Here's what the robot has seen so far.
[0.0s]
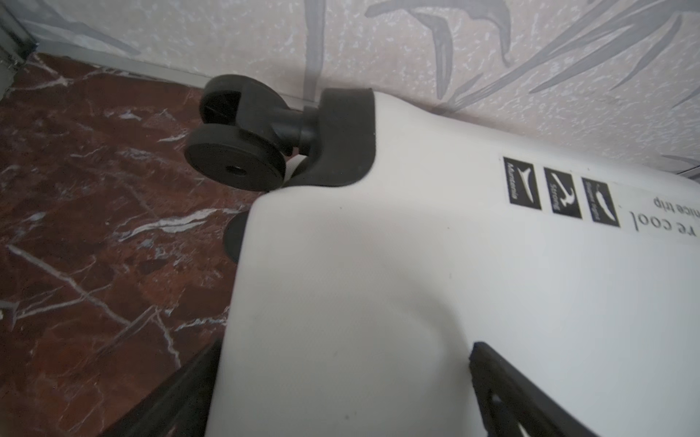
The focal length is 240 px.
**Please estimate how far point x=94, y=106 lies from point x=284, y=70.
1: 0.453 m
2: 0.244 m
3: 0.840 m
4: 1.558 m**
2

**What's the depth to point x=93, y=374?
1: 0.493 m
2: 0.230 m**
2

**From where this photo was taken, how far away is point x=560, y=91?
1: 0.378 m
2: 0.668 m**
1

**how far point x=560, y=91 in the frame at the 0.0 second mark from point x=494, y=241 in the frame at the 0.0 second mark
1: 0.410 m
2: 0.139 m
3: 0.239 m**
1

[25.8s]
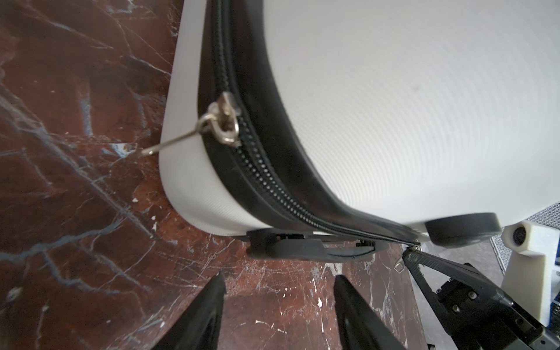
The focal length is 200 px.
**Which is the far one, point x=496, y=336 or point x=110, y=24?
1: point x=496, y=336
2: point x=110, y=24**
1

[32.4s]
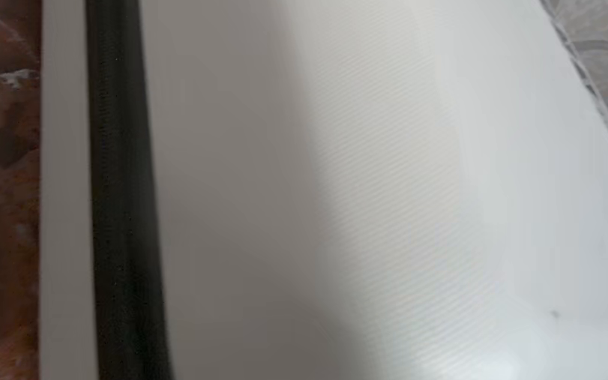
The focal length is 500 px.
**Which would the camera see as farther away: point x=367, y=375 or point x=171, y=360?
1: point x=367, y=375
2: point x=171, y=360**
2

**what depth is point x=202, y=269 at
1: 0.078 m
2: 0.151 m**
2

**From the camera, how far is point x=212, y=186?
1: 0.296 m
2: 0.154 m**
2

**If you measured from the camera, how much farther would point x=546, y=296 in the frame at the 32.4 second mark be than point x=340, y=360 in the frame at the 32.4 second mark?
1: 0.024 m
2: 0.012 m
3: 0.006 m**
1

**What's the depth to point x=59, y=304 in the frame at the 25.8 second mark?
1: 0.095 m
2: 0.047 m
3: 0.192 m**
1

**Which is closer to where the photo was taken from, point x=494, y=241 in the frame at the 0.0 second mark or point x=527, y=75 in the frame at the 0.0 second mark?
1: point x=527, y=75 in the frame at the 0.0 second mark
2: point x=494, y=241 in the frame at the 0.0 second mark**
2

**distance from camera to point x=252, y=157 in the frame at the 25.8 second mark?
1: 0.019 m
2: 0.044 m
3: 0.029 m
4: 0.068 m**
4

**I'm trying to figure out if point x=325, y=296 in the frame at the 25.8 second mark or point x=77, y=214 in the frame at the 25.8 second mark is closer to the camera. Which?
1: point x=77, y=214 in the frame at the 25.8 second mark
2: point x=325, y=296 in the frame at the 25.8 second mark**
1

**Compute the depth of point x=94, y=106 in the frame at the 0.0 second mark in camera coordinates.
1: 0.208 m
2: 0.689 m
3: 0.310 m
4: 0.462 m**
3

